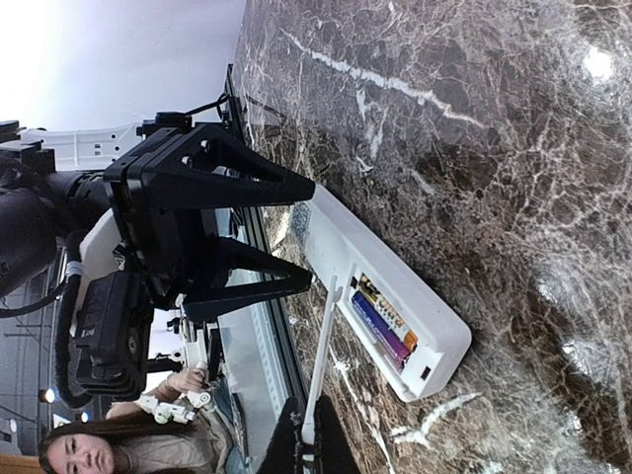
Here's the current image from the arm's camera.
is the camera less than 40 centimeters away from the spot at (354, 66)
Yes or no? yes
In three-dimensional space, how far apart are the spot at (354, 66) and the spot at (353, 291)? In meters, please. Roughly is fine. 0.13 meters or so.
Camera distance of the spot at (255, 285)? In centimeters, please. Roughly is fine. Somewhere near 19 centimeters.
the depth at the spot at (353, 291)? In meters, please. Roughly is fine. Around 0.16 meters.
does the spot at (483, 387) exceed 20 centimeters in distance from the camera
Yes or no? no
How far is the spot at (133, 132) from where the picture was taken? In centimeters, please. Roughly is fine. 41 centimeters, roughly.
